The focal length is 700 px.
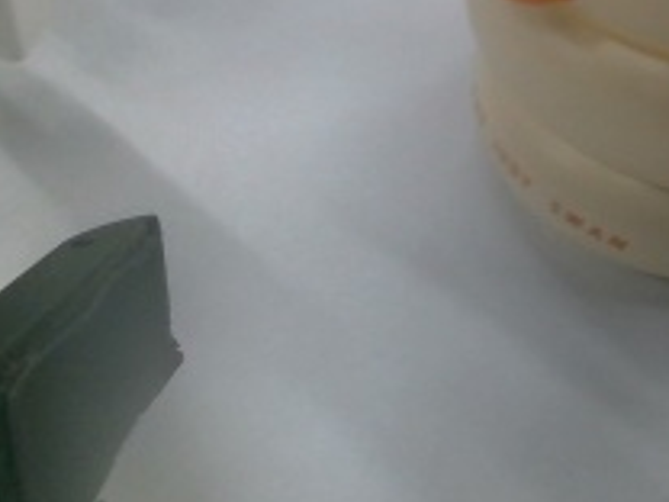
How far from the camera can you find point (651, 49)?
0.099 meters

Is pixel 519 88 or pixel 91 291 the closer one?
pixel 91 291

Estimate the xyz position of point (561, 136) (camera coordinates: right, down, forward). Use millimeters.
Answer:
(43, -22, 127)

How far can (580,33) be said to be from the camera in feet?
0.345

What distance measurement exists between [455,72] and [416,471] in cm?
10.8

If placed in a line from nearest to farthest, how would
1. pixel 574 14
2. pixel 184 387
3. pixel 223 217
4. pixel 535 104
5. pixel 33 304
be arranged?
pixel 33 304 → pixel 574 14 → pixel 535 104 → pixel 184 387 → pixel 223 217

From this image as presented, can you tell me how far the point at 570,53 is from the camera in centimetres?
10.8

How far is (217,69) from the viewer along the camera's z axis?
0.695 feet

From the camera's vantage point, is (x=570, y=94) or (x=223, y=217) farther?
(x=223, y=217)

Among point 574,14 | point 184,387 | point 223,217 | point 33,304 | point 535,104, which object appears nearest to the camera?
point 33,304

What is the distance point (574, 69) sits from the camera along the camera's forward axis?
10.9 cm

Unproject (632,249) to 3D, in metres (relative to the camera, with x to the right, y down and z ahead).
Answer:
(0.060, 0.000, 0.135)

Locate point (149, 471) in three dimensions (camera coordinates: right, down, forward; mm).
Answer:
(-38, 46, 156)

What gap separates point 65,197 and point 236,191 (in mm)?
48

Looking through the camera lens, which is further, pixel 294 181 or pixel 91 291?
pixel 294 181

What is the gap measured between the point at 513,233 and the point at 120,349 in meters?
0.114

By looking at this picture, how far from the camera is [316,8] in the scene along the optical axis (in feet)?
0.711

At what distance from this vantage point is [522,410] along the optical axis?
0.145m

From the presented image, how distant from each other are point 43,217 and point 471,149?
116mm

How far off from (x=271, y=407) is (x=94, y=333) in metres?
0.095

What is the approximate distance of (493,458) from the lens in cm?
14.1

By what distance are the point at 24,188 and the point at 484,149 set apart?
127 millimetres

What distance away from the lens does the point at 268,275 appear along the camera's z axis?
17.3 centimetres
